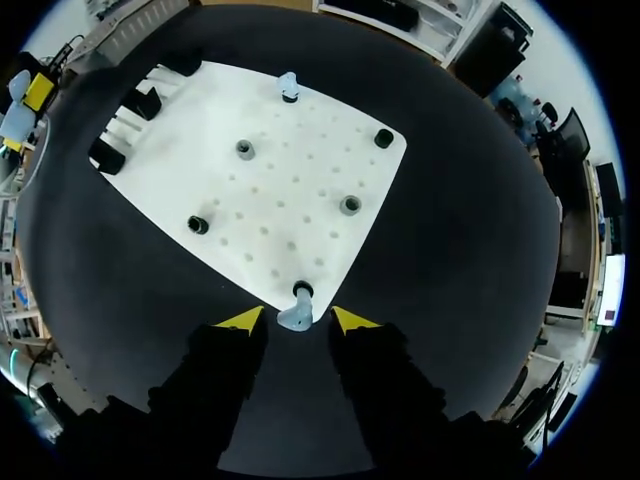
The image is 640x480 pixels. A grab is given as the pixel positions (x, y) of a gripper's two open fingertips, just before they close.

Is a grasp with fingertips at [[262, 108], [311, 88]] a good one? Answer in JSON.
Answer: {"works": true}

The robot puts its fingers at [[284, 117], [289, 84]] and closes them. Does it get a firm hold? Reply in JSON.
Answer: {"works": true}

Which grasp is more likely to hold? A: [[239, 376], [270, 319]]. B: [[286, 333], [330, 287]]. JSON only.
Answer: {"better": "B", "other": "misses"}

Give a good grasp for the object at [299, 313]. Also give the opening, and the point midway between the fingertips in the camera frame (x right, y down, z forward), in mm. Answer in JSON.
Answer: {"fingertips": [[262, 303], [328, 302]], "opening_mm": 41, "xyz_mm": [-7, 43, 125]}

